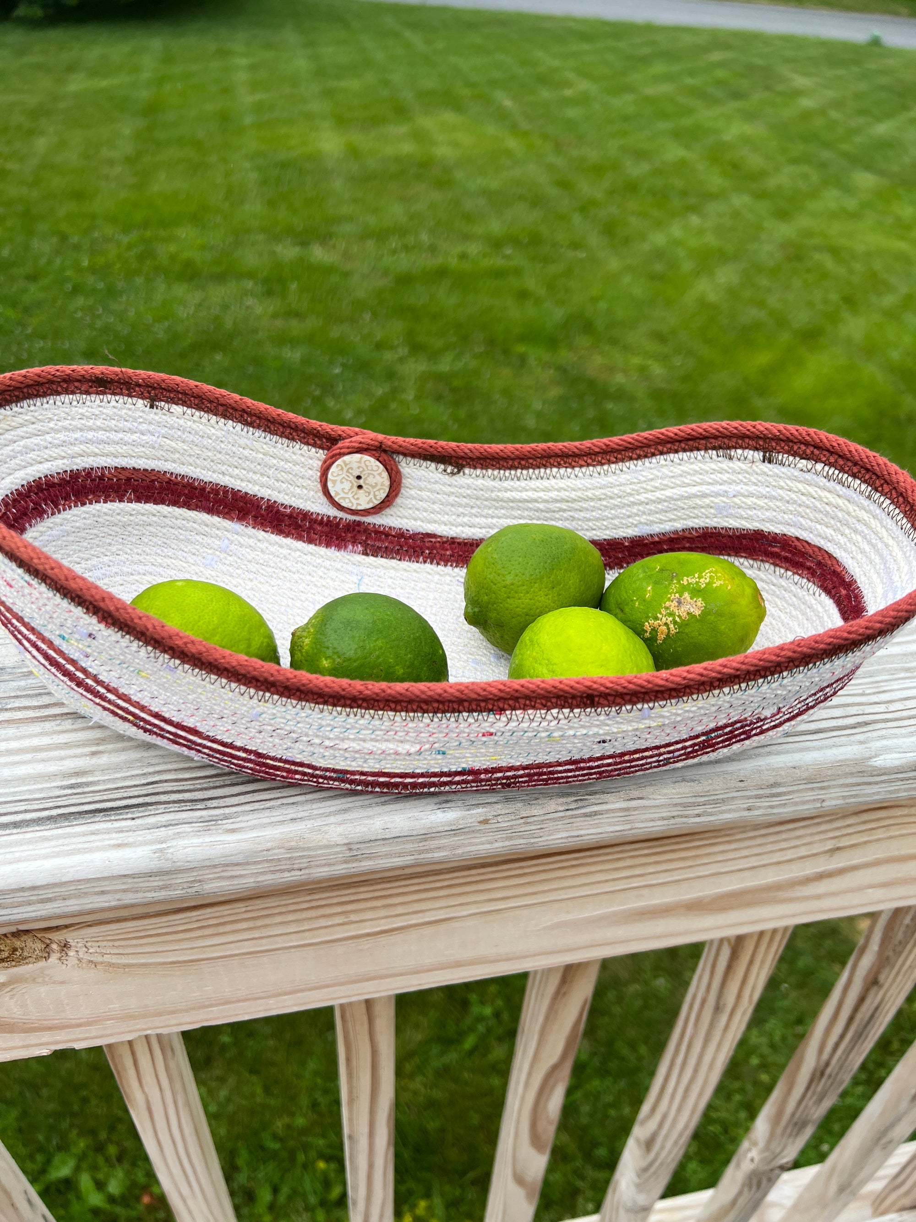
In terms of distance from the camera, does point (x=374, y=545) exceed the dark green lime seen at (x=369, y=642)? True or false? true
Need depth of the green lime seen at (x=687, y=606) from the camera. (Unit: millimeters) 480 millimeters, roughly.
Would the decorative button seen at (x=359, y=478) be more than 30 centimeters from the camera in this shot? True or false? true
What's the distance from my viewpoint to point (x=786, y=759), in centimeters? Roughly 45.3 centimeters.
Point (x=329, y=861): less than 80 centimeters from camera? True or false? true
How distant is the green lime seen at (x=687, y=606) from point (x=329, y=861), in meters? I'd say 0.165 meters.
